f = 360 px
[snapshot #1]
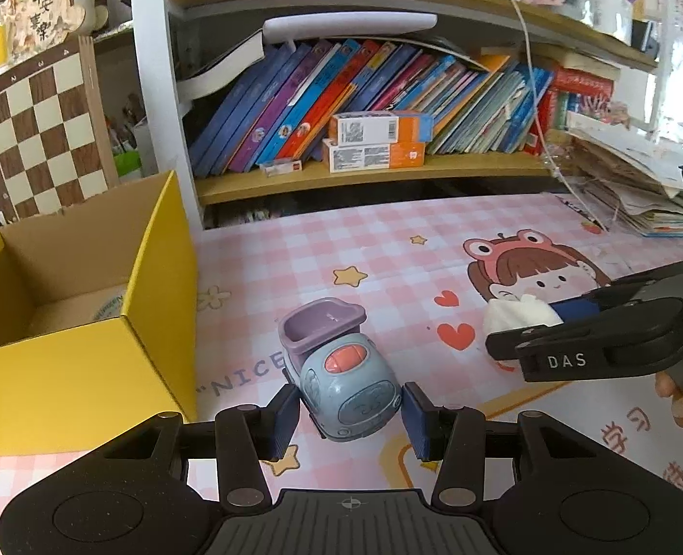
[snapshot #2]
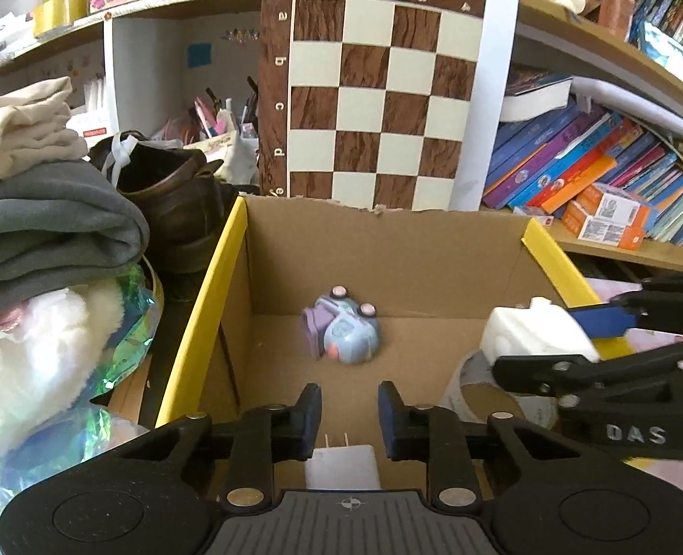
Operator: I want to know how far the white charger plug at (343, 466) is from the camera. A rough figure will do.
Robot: The white charger plug at (343, 466) appears at a camera distance of 0.19 m.
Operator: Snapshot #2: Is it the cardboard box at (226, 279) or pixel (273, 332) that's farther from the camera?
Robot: Ranking the cardboard box at (226, 279) and pixel (273, 332) by depth, the farther comes out as pixel (273, 332).
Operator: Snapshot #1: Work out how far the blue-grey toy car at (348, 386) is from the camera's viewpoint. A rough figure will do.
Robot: The camera is separated from the blue-grey toy car at (348, 386) by 0.13 m.
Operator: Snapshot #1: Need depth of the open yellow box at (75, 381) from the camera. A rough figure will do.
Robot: Measured from the camera, the open yellow box at (75, 381) is 0.16 m away.
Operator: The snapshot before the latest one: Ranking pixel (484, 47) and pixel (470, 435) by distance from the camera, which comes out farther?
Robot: From the camera's viewpoint, the farther of pixel (484, 47) and pixel (470, 435) is pixel (484, 47).
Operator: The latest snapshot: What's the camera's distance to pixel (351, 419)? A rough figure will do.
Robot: Seen from the camera, pixel (351, 419) lies at a depth of 0.25 m.
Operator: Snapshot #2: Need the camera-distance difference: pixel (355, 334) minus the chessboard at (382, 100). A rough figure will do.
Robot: Depth-wise, pixel (355, 334) exceeds the chessboard at (382, 100) by 0.04 m.
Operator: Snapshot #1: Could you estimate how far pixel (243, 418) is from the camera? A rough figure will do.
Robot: The camera depth at pixel (243, 418) is 0.09 m.
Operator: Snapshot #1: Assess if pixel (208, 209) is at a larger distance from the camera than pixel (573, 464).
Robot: Yes
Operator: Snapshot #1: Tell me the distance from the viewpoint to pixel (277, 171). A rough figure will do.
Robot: Looking through the camera, pixel (277, 171) is about 0.50 m away.
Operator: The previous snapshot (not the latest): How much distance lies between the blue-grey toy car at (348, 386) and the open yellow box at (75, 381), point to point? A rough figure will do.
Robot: A string stretched from the blue-grey toy car at (348, 386) to the open yellow box at (75, 381) would measure 0.16 m.
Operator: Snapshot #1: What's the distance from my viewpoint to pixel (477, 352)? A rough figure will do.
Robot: Pixel (477, 352) appears at a camera distance of 0.28 m.
